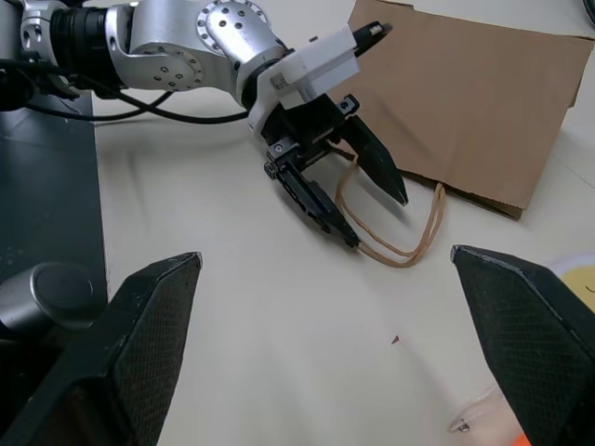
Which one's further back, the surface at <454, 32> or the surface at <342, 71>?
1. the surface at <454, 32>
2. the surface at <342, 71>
1.
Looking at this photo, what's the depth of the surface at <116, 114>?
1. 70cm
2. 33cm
2.
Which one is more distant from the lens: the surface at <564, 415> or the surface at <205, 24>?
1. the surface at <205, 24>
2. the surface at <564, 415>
1.
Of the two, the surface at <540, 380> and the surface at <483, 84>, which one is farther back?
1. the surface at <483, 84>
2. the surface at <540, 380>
1.
